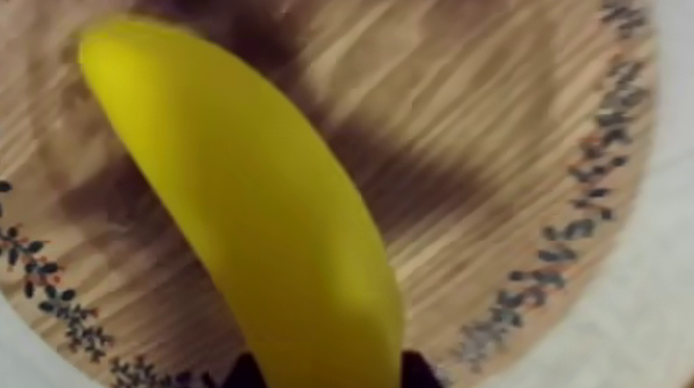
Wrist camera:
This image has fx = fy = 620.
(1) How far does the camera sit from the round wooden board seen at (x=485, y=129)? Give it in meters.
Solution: 0.242
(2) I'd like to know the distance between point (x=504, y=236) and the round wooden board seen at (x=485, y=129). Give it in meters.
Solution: 0.045
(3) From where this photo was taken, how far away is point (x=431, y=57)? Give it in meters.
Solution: 0.236
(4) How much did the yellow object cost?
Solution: I can't tell its price from the photo.
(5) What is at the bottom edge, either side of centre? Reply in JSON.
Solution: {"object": "dark gripper fingertips"}
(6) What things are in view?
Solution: Yellow banana-shaped object, round wood-look surface with leafy border, pale surface, dark gripper tips
